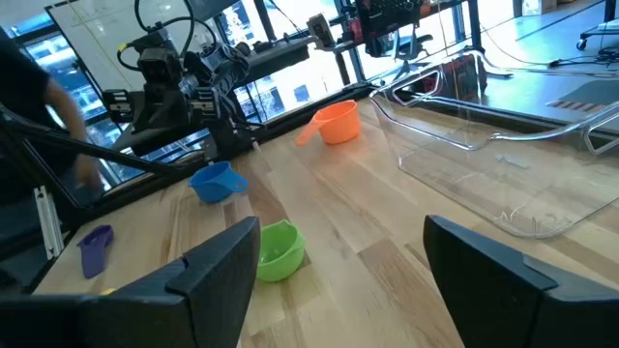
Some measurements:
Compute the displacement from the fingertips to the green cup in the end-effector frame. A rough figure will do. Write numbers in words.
Forty-eight millimetres left, one hundred forty-two millimetres down, two hundred fourteen millimetres forward.
